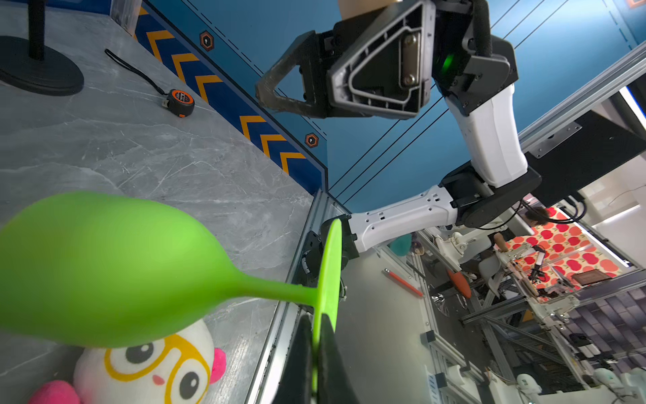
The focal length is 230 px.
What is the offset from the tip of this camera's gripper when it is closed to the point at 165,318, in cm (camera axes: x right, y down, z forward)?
(-7.2, 0.4, 1.6)

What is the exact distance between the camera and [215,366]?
11.13 inches

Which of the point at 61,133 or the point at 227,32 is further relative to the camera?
the point at 227,32

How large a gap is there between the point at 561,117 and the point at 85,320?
86.6 centimetres

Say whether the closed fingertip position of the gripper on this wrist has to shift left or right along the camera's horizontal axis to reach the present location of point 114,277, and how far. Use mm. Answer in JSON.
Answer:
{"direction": "left", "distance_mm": 90}

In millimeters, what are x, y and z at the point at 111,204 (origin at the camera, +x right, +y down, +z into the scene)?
(-110, 3, 122)

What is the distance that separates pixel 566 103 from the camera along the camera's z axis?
0.545 m

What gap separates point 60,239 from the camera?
107 mm

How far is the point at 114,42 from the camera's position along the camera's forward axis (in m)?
0.545

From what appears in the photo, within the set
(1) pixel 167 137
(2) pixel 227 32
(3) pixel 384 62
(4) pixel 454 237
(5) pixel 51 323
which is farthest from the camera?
(4) pixel 454 237

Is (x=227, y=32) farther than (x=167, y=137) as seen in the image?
Yes

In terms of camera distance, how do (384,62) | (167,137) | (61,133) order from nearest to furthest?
(384,62) < (61,133) < (167,137)

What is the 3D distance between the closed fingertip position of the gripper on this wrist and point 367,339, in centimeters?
52.6

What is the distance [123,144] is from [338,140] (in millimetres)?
517

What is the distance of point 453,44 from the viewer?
0.748 ft

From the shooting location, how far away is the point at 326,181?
0.775m

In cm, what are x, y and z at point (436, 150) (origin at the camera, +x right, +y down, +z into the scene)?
(35.3, -12.8, 65.5)

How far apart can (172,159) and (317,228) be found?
38.3 centimetres

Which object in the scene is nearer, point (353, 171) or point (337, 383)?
point (337, 383)

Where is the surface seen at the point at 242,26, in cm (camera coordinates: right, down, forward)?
(-19.6, -43.3, 61.1)

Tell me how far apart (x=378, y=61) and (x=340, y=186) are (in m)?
0.626

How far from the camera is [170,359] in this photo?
0.226 meters

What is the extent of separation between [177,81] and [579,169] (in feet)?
3.714

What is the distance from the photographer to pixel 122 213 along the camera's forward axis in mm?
118

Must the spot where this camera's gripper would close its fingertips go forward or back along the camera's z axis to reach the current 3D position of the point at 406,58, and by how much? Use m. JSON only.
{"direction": "forward", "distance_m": 0.055}

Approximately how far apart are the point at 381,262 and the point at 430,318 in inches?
9.90

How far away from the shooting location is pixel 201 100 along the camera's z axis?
640mm
